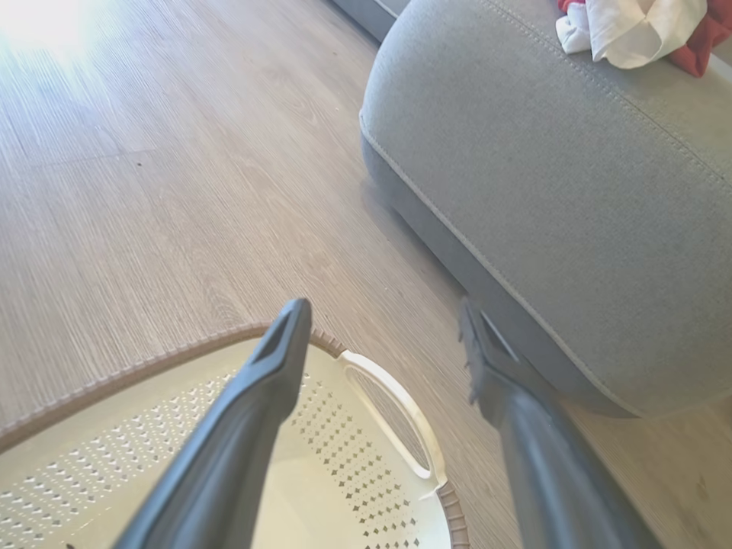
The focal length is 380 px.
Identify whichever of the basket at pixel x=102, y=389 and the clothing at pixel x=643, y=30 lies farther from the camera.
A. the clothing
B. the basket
A.

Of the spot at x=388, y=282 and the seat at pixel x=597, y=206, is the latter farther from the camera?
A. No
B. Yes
A.

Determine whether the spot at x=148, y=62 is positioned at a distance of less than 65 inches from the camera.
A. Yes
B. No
A.

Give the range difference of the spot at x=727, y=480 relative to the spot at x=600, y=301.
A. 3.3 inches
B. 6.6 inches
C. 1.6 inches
B.

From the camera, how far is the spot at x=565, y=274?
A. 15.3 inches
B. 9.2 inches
A.

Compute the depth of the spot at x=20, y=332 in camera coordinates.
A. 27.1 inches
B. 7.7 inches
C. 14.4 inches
C.

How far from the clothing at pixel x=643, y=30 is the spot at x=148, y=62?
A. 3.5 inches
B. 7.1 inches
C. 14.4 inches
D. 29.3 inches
D.

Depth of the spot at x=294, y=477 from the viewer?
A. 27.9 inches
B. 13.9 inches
B.

